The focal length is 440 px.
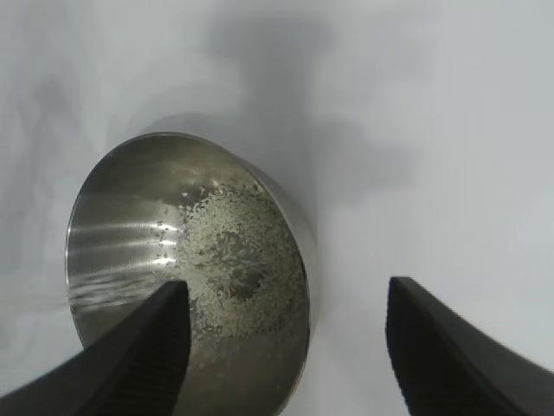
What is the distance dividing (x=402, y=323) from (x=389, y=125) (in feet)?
0.717

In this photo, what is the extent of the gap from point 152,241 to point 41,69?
0.235 meters

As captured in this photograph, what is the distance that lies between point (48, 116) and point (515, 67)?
413mm

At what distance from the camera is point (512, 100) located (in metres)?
0.275

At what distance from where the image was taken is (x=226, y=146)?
36.0 centimetres

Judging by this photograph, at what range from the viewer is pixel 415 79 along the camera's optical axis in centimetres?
29.9

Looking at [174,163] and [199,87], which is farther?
[199,87]

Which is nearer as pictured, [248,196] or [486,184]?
[486,184]

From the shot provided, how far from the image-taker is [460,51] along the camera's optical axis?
287 millimetres

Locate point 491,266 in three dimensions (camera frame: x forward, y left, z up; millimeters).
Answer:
(280, -132, -43)

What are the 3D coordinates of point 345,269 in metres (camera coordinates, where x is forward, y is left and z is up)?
(0.319, -0.047, -0.051)

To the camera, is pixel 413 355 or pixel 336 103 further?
pixel 336 103

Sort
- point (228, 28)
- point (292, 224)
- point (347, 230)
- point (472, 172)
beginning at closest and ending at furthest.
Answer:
point (292, 224) < point (472, 172) < point (347, 230) < point (228, 28)

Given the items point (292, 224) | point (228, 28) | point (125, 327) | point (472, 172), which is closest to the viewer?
point (125, 327)

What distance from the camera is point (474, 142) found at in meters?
0.284

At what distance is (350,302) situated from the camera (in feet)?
1.041

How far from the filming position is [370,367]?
1.021 feet

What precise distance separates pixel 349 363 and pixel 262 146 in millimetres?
173

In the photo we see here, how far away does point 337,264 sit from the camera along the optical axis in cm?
32.1

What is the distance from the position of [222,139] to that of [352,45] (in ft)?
0.407

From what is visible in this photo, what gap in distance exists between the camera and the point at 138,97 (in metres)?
0.398

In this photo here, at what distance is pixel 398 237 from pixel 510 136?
0.306ft

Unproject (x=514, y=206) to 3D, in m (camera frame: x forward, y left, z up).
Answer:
(0.274, -0.144, -0.005)
